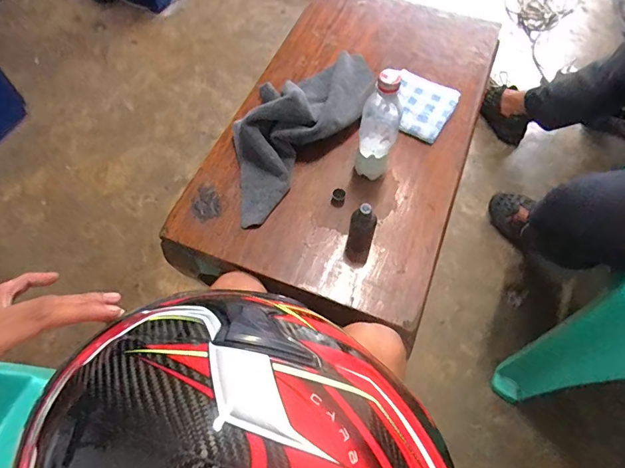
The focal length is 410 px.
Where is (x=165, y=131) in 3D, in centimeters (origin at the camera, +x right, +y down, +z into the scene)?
(-48.1, -33.3, 134.1)

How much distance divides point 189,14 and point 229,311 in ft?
5.503

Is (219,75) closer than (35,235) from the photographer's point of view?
No

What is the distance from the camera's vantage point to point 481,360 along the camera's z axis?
3.365 ft

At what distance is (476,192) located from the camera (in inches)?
50.32

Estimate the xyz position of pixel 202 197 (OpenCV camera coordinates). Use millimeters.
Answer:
(-173, -58, 648)

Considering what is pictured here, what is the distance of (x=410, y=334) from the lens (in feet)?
1.835

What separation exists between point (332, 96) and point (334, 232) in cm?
24.9

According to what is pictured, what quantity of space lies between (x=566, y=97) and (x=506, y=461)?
0.924 m

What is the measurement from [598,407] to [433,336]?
390 millimetres

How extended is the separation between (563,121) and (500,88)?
0.230 meters

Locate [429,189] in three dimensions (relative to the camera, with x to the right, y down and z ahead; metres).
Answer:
(0.189, -0.072, 0.662)

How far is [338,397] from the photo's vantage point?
0.840 feet

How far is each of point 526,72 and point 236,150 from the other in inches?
48.05

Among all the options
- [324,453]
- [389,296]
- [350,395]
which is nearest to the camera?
[324,453]

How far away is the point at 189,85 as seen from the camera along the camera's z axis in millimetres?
1441

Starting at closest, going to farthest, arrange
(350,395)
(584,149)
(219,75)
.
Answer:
(350,395)
(584,149)
(219,75)

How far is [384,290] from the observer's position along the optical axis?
57.8cm

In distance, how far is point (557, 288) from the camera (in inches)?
43.06

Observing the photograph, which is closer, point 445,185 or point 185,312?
point 185,312

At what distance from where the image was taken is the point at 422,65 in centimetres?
79.0

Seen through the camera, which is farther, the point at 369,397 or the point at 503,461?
the point at 503,461

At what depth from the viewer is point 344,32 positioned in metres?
0.839
